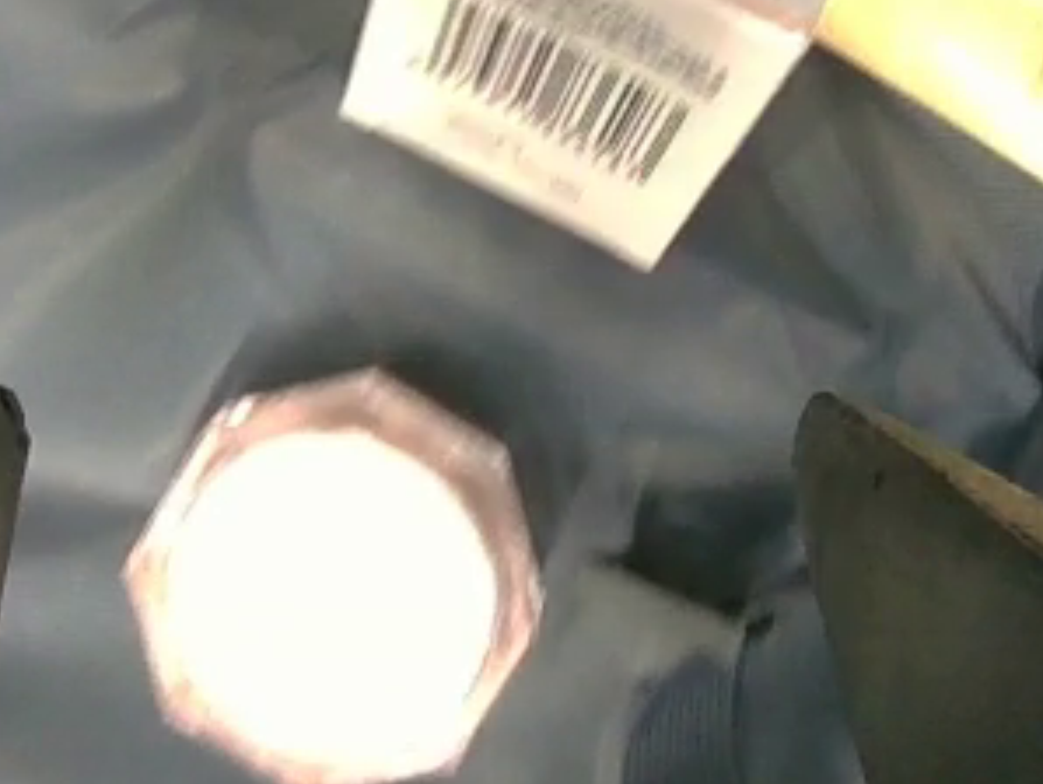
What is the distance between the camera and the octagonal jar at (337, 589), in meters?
around 0.219 meters
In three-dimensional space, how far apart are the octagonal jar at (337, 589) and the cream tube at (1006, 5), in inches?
around 5.7 inches
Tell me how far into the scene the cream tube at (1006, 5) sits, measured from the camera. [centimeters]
around 22.5 centimeters
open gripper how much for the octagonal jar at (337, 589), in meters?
around 0.063 meters
